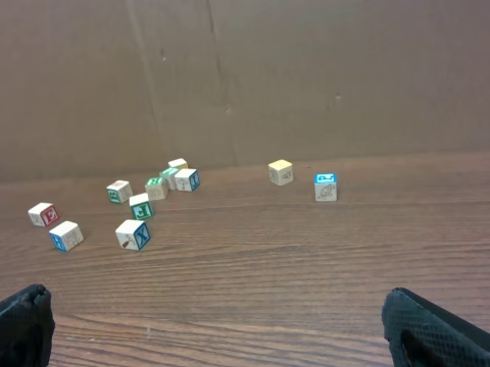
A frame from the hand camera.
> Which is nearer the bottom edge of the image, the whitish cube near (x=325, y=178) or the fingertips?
the fingertips
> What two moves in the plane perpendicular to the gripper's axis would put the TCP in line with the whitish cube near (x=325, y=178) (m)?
right 0.140m / down 0.122m
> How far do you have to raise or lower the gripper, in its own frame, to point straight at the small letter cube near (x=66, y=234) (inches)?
down 7.7in
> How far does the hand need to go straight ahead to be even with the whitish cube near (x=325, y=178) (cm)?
about 36.3cm
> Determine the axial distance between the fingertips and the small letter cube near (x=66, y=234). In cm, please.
about 32.7cm
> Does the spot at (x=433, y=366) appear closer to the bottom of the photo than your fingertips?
yes
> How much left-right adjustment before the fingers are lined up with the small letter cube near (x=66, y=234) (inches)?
left 9.1in
